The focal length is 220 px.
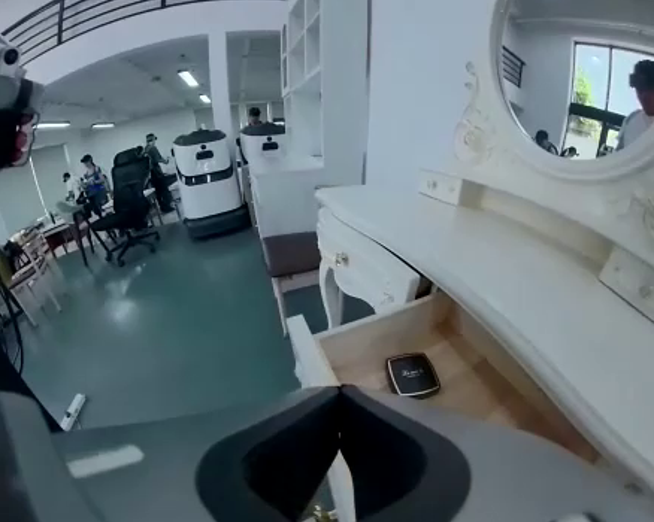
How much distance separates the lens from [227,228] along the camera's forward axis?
2.31m

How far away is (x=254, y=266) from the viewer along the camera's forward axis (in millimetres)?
1765

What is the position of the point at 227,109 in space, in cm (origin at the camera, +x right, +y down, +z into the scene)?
(-125.5, -191.4, 248.0)

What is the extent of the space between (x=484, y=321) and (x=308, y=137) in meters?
1.85

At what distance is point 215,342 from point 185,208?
1.65 metres

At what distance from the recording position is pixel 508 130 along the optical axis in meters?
0.45

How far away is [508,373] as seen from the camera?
0.860 feet

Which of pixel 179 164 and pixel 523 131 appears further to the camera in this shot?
pixel 179 164

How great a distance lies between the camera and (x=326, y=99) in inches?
40.52

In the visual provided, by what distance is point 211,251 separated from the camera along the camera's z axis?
2.03m

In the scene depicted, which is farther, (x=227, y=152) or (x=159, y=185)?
(x=159, y=185)

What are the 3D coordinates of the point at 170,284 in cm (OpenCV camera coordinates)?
(-123.2, 16.2, 159.3)

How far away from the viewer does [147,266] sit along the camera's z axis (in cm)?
185.3

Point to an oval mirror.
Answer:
[587, 45]

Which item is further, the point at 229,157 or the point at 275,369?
the point at 229,157

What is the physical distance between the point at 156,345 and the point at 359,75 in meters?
1.85

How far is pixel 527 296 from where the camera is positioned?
23.7 centimetres

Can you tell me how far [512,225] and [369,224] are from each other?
365 mm
